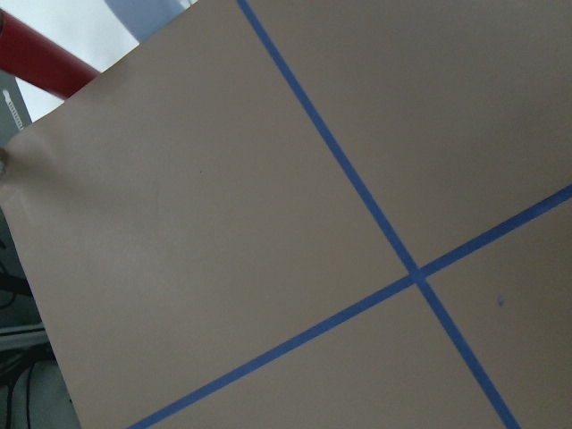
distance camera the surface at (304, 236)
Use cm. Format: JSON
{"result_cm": 40.6}
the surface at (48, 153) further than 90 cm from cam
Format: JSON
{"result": false}
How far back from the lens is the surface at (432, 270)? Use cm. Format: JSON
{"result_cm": 37.1}
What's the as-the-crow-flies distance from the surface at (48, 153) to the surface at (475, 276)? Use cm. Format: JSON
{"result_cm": 49.2}
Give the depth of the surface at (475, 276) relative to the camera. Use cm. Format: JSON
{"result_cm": 36.0}
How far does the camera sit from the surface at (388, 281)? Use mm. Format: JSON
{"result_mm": 379}
